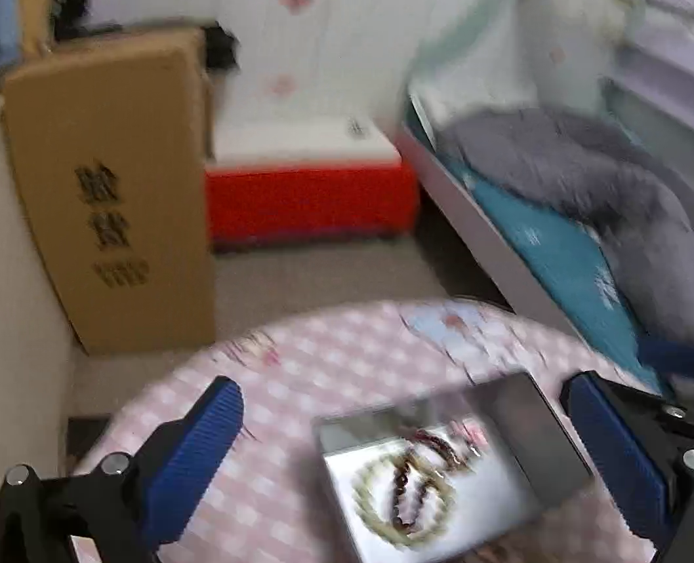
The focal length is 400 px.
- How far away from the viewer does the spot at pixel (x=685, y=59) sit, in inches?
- Estimated at 44.8 in.
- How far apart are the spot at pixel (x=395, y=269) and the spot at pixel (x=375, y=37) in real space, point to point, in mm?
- The distance is about 883 mm.
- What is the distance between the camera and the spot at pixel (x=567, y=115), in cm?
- 133.5 cm from the camera.
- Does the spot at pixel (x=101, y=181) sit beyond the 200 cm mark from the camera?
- No.
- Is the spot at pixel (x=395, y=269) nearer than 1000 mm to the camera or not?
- No.
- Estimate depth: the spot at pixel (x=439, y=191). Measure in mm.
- Looks like 1340 mm.
